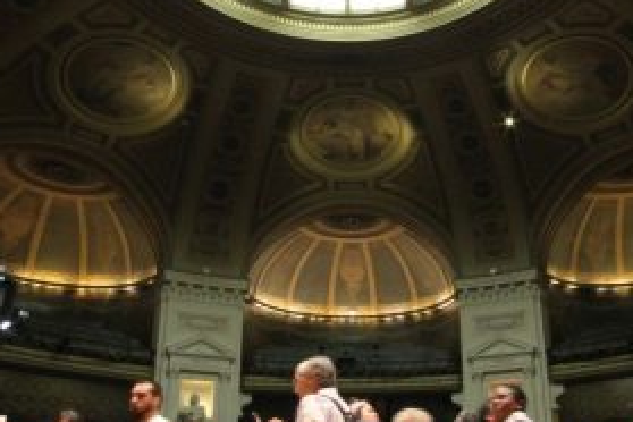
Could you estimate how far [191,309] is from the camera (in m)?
17.2

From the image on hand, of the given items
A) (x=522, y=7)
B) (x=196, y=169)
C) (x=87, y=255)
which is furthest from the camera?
(x=87, y=255)

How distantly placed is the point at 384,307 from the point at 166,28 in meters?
11.3

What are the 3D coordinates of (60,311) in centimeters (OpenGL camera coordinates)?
(-718, -290, -2114)

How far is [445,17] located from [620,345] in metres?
9.01

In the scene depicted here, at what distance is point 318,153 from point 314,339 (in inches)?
282

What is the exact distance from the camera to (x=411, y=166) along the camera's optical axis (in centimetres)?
1803

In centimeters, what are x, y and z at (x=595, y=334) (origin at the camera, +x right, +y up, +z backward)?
(757, -337, -1971)

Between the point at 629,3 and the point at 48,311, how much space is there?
647 inches

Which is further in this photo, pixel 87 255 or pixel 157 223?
pixel 87 255

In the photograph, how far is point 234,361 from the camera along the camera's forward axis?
16893mm

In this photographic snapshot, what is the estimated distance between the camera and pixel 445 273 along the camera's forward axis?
22.2 metres

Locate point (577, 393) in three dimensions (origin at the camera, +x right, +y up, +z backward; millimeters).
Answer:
(7063, -4959, -19545)

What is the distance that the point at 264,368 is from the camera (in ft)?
67.9

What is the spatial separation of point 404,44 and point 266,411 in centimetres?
1121

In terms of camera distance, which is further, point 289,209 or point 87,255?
point 87,255

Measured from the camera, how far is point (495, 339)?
16680 mm

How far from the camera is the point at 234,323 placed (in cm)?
1734

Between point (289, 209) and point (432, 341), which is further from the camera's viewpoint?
point (432, 341)

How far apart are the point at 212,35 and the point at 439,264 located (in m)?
10.3

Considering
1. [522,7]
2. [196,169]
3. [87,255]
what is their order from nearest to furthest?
[522,7] < [196,169] < [87,255]

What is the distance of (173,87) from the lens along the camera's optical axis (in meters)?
16.7

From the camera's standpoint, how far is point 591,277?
21.0 m
